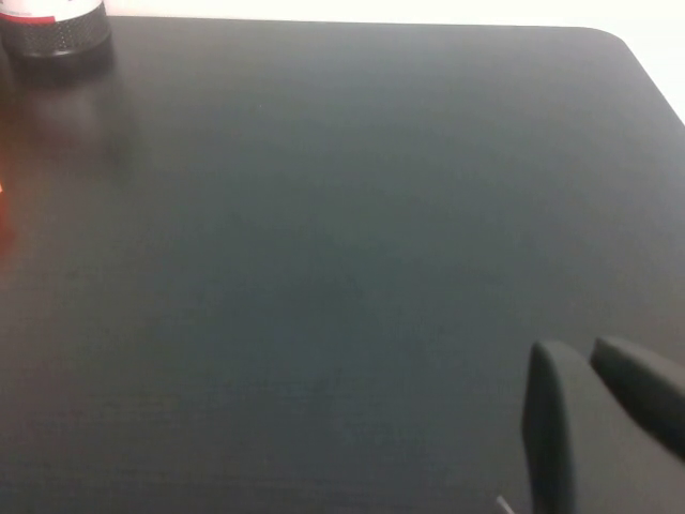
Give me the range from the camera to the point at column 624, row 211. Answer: Approximately 38.0 centimeters.
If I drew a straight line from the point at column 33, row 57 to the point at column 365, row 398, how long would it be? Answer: roughly 38.2 centimeters
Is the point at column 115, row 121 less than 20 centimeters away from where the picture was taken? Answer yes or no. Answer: No
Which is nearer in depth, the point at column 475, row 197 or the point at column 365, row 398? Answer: The point at column 365, row 398.
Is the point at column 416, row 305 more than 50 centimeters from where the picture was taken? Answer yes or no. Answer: No
